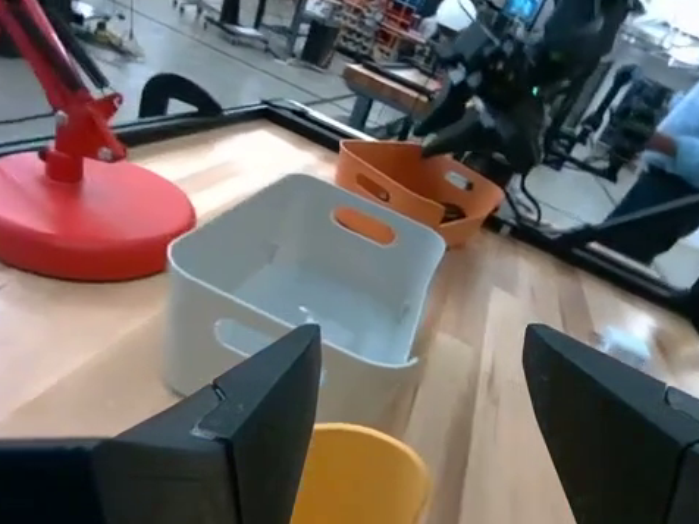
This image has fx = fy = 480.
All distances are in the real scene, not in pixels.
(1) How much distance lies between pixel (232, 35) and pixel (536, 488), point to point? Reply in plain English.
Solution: A straight line from pixel (232, 35) to pixel (536, 488) would be 5136 millimeters long.
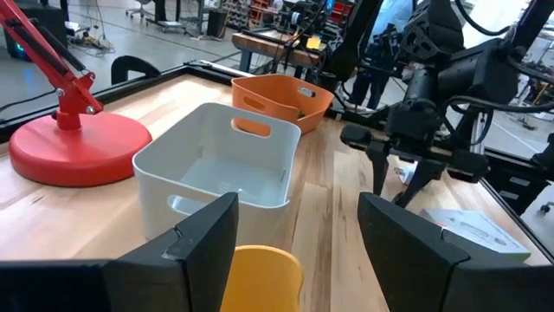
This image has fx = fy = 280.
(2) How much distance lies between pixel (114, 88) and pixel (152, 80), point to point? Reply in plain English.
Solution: A straight line from pixel (114, 88) to pixel (152, 80) would be 111 millimeters long.
